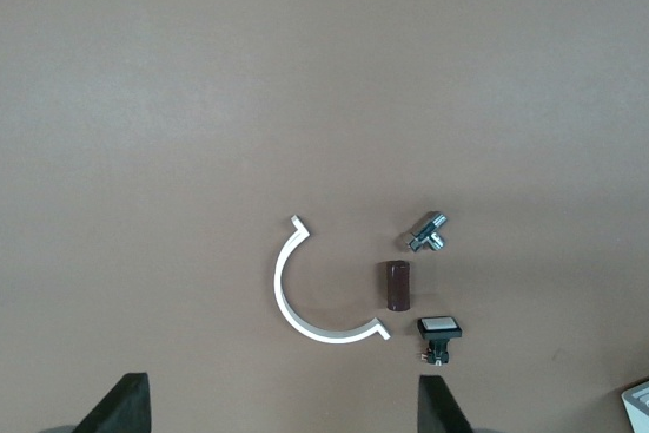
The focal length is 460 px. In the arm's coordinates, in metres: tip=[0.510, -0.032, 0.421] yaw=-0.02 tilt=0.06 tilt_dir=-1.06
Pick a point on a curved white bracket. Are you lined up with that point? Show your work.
Curved white bracket: pixel (312, 332)
Where the gripper would land: (294, 231)
Gap right in the image ~ 0.020 m
Gap up in the image ~ -0.133 m
Image right, in the arm's axes = (cos(yaw), sin(yaw)) = (cos(-0.02), sin(-0.02)) = (1.000, -0.020)
Image up, in the arm's axes = (-sin(yaw), cos(yaw)) = (0.020, 1.000)
Move = gap right * image right + gap up * image up = 0.020 * (1.000, -0.020) + (-0.133) * (0.020, 1.000) = (0.017, -0.133) m
Target = tip + move = (0.510, -0.032) + (0.017, -0.133) = (0.527, -0.165) m
Length of the move = sqrt(0.017**2 + (-0.133)**2) = 0.134 m
Lined up (within 0.02 m)? 0.134 >= 0.02, so no
